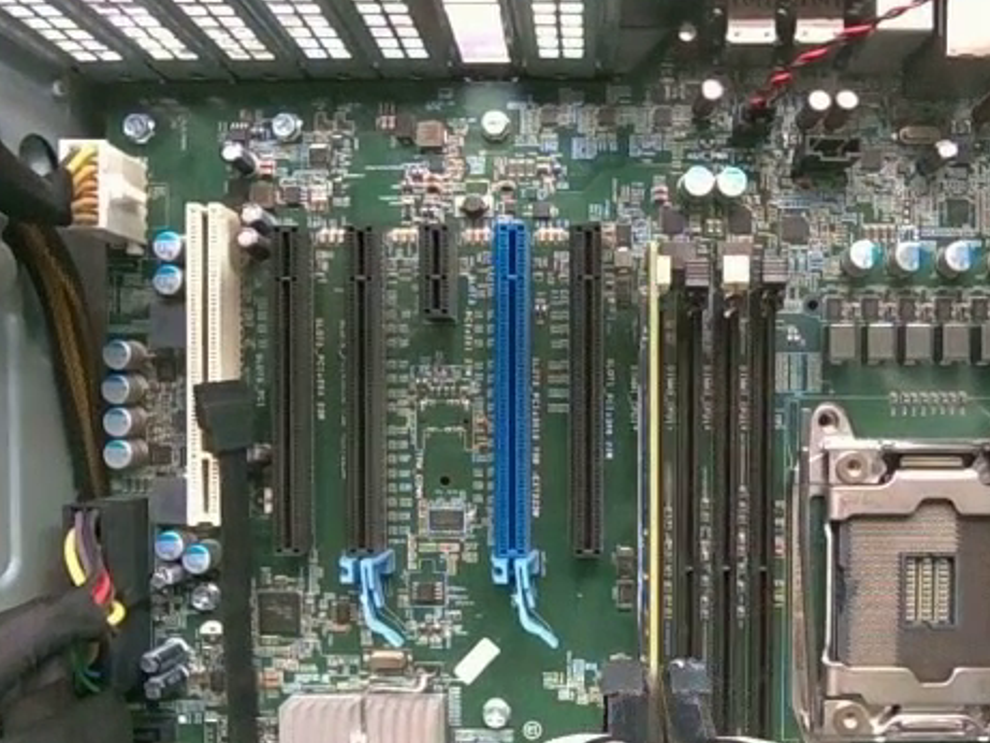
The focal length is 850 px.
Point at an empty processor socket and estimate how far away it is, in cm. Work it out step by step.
Position in the image: (928, 567)
Edges: (927, 441), (927, 739)
Size in the image = 739 - 441 = 298 px
Real size: about 8.4 cm
Distance from the camera = focal length * real size / size in the image = 850 * 8.4 / 298 = 24.0 cm
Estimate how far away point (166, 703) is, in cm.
24.1
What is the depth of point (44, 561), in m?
0.222
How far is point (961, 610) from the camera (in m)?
0.236
